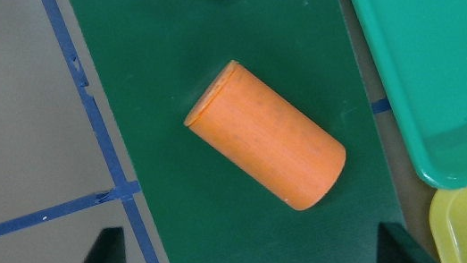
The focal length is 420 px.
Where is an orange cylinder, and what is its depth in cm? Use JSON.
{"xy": [240, 115], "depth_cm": 21.6}
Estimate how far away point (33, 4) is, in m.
0.31
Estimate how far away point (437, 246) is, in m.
0.30
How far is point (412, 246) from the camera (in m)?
0.12
